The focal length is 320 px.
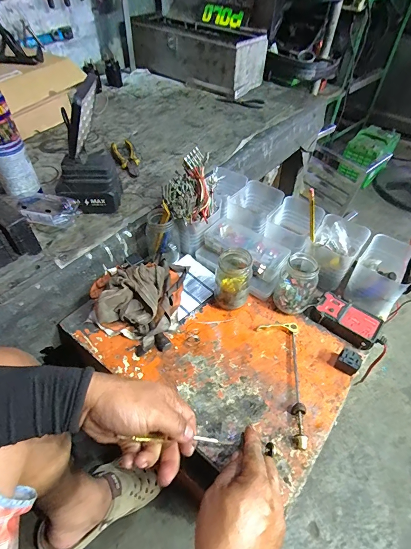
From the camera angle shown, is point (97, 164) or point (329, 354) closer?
point (329, 354)

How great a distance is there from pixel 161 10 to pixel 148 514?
1662mm

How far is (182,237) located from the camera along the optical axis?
62.1 cm

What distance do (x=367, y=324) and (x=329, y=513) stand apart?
545mm

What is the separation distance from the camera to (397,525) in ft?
2.45

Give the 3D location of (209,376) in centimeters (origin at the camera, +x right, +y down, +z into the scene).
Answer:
(0.7, 15.7, 48.9)

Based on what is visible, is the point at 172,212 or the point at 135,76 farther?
the point at 135,76

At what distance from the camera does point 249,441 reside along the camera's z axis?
383 millimetres

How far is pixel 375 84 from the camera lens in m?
1.83

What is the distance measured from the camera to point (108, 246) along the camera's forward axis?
0.59 metres

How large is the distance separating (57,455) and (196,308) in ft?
1.02

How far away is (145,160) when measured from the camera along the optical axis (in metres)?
0.76

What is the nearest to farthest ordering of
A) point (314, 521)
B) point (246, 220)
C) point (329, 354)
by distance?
point (329, 354), point (246, 220), point (314, 521)

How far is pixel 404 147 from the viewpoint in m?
1.93

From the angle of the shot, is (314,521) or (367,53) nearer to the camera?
(314,521)

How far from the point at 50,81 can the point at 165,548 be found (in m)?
1.10

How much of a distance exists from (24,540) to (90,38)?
54.59 inches

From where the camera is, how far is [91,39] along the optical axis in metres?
1.03

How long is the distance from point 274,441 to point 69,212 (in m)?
0.50

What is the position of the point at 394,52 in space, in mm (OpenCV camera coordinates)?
(1062, -1250, 1780)

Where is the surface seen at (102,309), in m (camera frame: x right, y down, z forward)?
(-0.171, 0.058, 0.524)

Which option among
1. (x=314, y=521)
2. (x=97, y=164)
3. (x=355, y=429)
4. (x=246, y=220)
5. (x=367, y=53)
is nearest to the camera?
(x=97, y=164)

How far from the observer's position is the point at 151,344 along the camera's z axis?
0.51 meters
